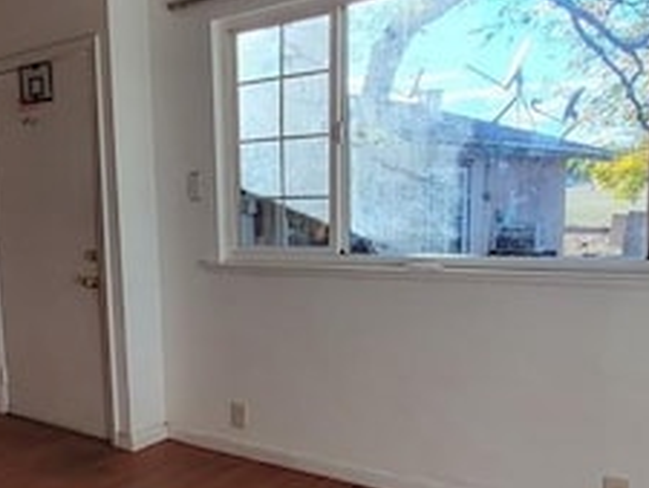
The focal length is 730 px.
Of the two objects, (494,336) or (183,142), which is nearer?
(494,336)

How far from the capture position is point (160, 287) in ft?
11.9

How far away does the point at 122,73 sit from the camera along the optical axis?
338 cm

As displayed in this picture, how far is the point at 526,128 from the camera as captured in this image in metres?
2.91

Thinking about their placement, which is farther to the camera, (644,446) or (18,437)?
(18,437)

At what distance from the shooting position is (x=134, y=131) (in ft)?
11.3

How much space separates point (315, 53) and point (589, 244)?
1.30 metres

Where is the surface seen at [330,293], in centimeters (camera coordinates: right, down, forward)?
(0, 21, 322)

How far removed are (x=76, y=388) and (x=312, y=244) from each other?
4.86 feet

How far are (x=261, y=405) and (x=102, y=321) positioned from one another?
34.7 inches

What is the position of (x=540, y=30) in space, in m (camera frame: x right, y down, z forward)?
(0.69, -0.73, 2.89)

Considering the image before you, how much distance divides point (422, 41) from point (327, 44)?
389mm

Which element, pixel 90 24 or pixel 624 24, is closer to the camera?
pixel 624 24

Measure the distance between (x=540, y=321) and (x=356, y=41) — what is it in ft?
4.27

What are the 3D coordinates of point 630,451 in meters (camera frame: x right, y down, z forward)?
(0.96, 0.70, 2.77)

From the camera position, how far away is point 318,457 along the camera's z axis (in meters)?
3.31

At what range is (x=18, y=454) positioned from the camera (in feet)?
10.9

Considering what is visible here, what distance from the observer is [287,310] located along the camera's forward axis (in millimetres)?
3326

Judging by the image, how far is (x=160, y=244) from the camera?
11.8 ft

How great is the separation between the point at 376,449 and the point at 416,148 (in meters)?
1.23

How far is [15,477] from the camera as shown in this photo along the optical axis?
10.0 ft
